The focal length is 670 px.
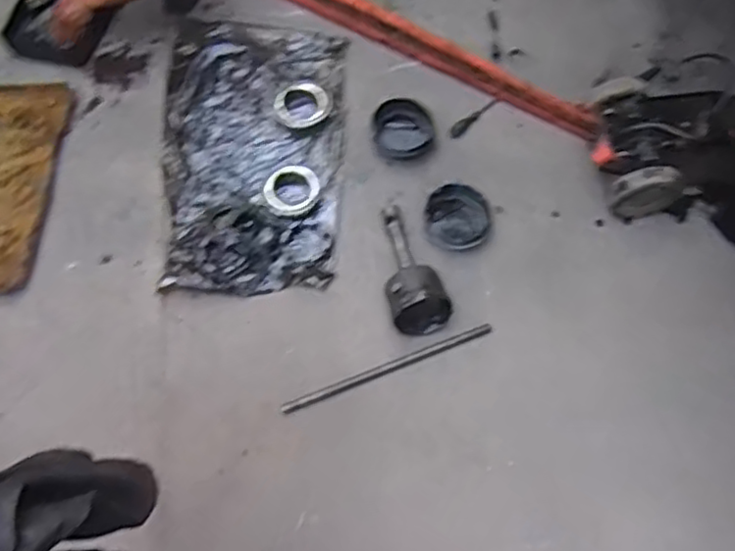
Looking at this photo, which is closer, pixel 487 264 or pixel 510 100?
pixel 510 100

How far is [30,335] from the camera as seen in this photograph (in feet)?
4.99

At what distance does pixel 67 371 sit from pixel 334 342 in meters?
0.58

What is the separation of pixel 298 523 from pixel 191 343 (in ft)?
1.49

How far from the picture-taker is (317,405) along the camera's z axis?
56.54 inches

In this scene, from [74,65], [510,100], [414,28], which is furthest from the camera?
[74,65]

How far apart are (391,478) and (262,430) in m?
0.29

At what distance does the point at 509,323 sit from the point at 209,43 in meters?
1.09

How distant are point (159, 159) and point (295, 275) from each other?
0.47m

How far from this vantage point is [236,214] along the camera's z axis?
1.60m

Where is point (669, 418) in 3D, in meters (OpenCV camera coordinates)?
(0.686, 0.324, 1.475)

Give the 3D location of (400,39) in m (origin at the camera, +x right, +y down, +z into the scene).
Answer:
(0.060, -0.419, 1.185)

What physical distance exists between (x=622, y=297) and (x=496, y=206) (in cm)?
37.8

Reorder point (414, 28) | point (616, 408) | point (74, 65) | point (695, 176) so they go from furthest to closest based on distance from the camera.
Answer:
point (74, 65), point (695, 176), point (616, 408), point (414, 28)

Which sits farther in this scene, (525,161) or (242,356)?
(525,161)

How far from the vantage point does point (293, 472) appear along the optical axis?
1392 millimetres

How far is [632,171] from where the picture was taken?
154.2 cm

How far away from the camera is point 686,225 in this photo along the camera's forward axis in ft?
5.30

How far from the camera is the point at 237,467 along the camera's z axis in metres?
1.40

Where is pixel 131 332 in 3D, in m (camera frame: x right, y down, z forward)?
(-0.522, 0.127, 1.513)

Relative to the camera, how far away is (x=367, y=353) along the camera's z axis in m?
1.47

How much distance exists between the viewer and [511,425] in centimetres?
145.0
